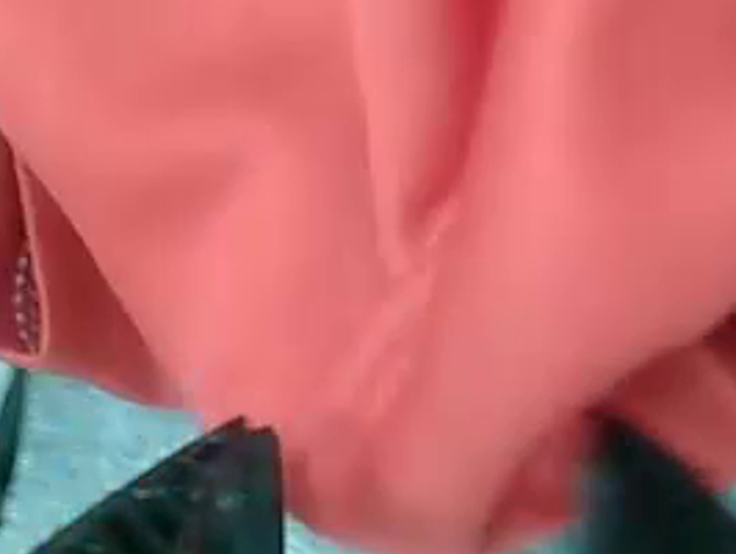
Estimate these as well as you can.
Prompt: Which has the lower depth value, the point at column 192, row 56 or the point at column 73, row 419?
Response: point at column 192, row 56

Prompt: The point at column 17, row 472 closer than 10 cm to the lens? Reply YES or NO.
Response: NO

Prompt: Seen from the camera, which is farther off, the point at column 159, row 62 or the point at column 23, row 397?
Response: point at column 23, row 397

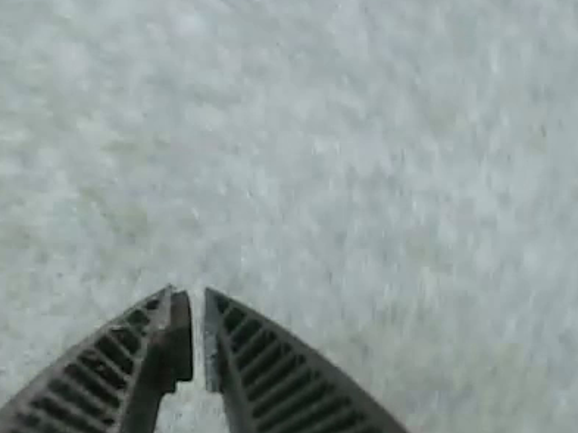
Prompt: Which has the lower depth value, the point at column 372, row 323 or the point at column 118, row 373?
Response: point at column 118, row 373

Prompt: The point at column 437, row 392 closer than 9.5 cm to the lens? Reply YES or NO.
Response: NO

Prompt: Seen from the camera, which is farther off, the point at column 521, row 6 or the point at column 371, row 150?
Response: point at column 521, row 6

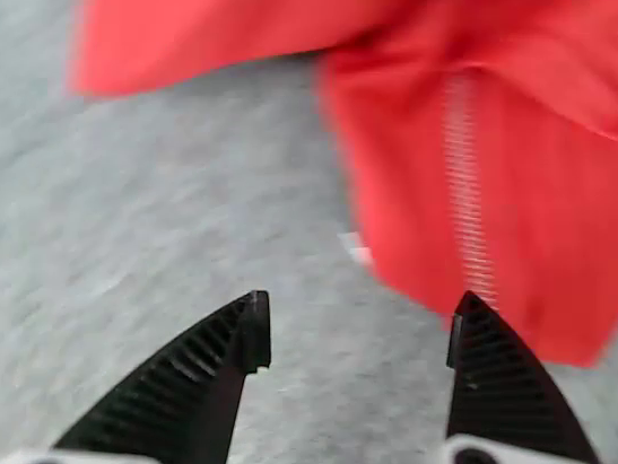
Prompt: Which has the lower depth value, the point at column 200, row 105 or the point at column 142, row 385?
Response: point at column 142, row 385

Prompt: The point at column 58, row 31 closer than 8.3 cm to the lens? Reply YES or NO.
Response: NO

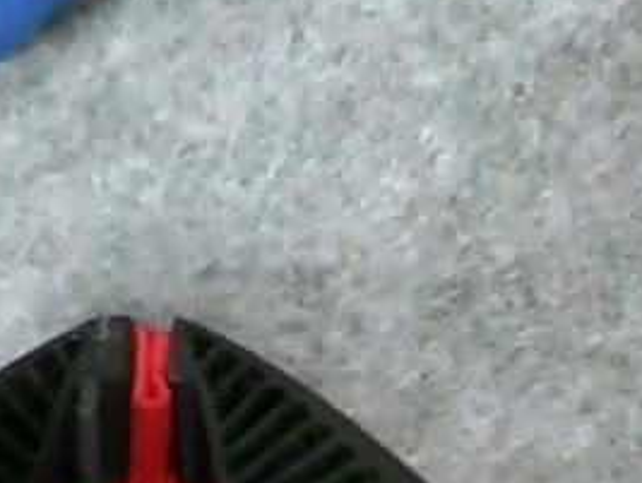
Prompt: Which has the lower depth value, the point at column 54, row 181 or the point at column 614, row 359?
Response: point at column 54, row 181

Prompt: The point at column 61, row 428 closer than 8 cm to the lens? Reply YES or NO.
Response: NO

